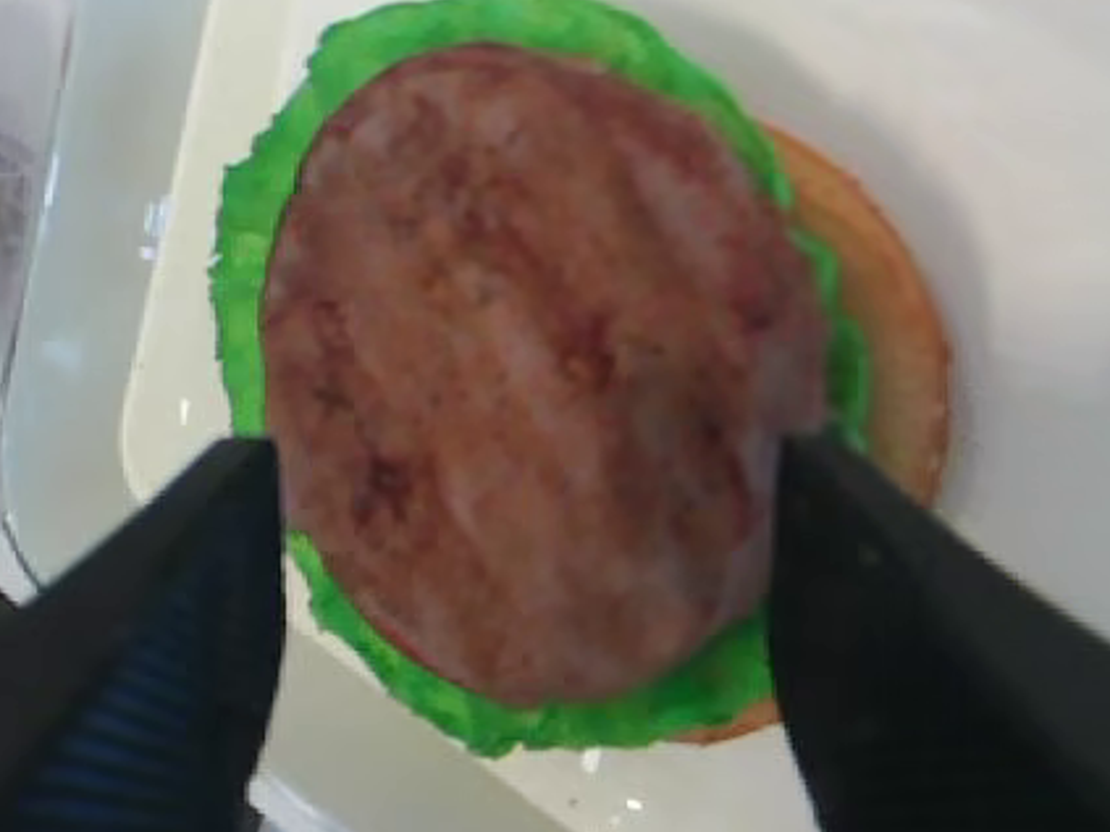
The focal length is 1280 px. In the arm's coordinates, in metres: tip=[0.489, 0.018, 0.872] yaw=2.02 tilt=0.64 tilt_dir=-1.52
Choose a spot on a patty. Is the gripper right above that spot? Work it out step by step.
Patty: pixel (541, 318)
Where the gripper would land: (699, 434)
Gap right in the picture ≈ -0.020 m
Gap up in the picture ≈ 0.012 m
Picture right, in the arm's axes = (cos(yaw), sin(yaw)) = (cos(2.02), sin(2.02)) = (-0.434, 0.901)
Picture up, in the arm's axes = (-sin(yaw), cos(yaw)) = (-0.901, -0.434)
Move = gap right × picture right + gap up × picture up = -0.020 × (-0.434, 0.901) + 0.012 × (-0.901, -0.434) = (-0.002, -0.023) m
Goal = tip + move = (0.489, 0.018) + (-0.002, -0.023) = (0.487, -0.005) m
Distance to move = √((-0.002)² + (-0.023)²) = 0.023 m
Lined up (within 0.02 m)? 0.023 ≥ 0.02, so no
